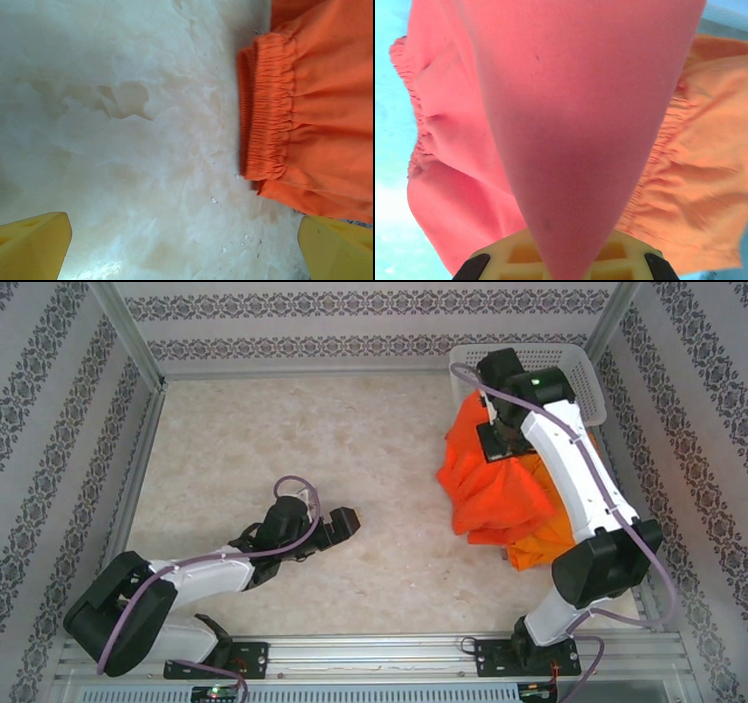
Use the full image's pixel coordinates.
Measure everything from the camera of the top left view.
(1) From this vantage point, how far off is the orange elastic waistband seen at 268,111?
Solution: The orange elastic waistband seen at 268,111 sits about 24.8 centimeters away.
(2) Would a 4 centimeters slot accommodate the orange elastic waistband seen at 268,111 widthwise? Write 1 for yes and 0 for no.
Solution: 0
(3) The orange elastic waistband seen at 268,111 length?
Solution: I'd put the orange elastic waistband seen at 268,111 at 15.4 centimeters.
